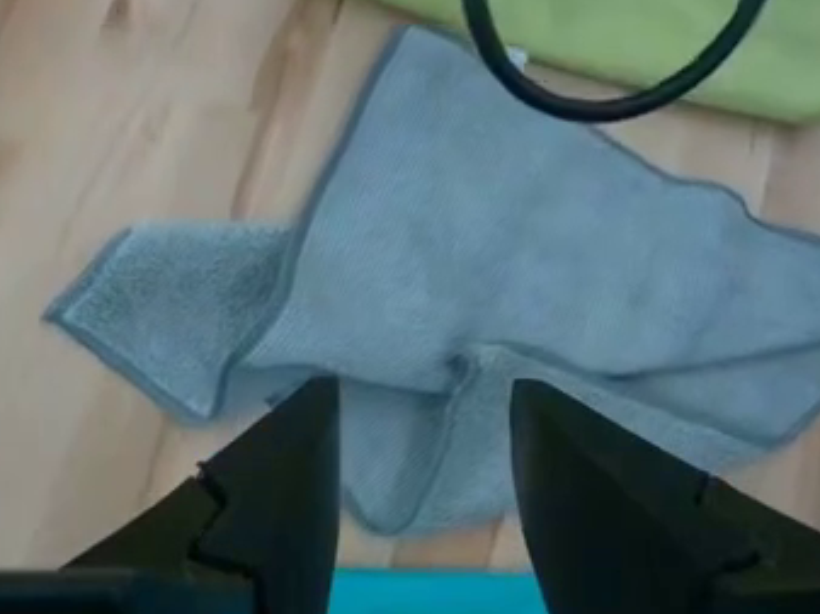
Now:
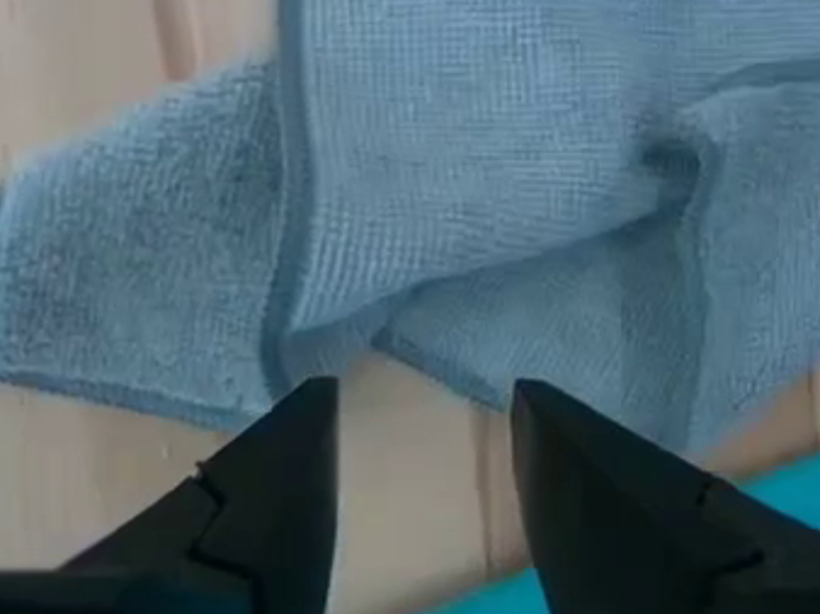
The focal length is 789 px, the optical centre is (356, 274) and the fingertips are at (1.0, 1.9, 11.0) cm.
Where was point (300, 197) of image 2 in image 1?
[278, 302]
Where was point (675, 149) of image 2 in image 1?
[461, 361]
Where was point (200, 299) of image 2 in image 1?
[192, 333]
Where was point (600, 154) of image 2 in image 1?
[426, 349]
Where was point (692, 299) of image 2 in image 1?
[441, 448]
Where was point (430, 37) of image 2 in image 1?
[369, 257]
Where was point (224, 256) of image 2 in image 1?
[217, 316]
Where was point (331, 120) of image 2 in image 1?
[306, 272]
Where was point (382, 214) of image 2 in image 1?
[310, 328]
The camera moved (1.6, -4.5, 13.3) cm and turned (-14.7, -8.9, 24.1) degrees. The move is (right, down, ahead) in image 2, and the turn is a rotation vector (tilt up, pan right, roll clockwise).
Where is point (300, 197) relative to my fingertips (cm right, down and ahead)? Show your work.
Match in image 1: (278, 302)
Lens distortion: small
Without the rotation = (278, 302) rotated by (14.7, 8.9, -24.1) degrees = (373, 107)
Parallax in y = 107 − 197 = -90 px
Pixels from centre = 107 − 274 = -167 px
Depth = (focal length × move down − pixels from centre × move ahead) / parallax = (789 × (-4.5) − (-167) × 13.3) / (-90) = (-3550.5 − (-2221.1)) / (-90) = -1329.4 / (-90) = 14.8 cm
Right of the camera = (x − centre x) × depth / focal length = (300 − 356) × 14.8 / 789 = -1.1 cm
Down from the camera = (y − centre y) × depth / focal length = (197 − 274) × 14.8 / 789 = -1.4 cm
From the fingertips = (right, down, depth) − fingertips = (-1.1, -1.4, 14.8) − (1.0, 1.9, 11.0) = (-2.1, -3.3, 3.8) cm
Between the fingers? no
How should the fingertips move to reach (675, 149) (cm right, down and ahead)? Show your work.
Match in image 1: (461, 361)
Lens distortion: small
Without the rotation = (461, 361) rotated by (14.7, 8.9, -24.1) degrees = (573, 83)
Parallax in x = 573 − 675 = -102 px
Pixels from centre = 573 − 356 = 217 px
Depth = (focal length × move right − pixels from centre × move ahead) / parallax = (789 × 1.6 − 217 × 13.3) / (-102) = (1262.4 − 2886.1) / (-102) = -1623.7 / (-102) = 15.9 cm
Right of the camera = (x − centre x) × depth / focal length = (675 − 356) × 15.9 / 789 = 6.4 cm
Down from the camera = (y − centre y) × depth / focal length = (149 − 274) × 15.9 / 789 = -2.5 cm
From the fingertips = (right, down, depth) − fingertips = (6.4, -2.5, 15.9) − (1.0, 1.9, 11.0) = (5.4, -4.4, 4.9) cm
Between the fingers? no
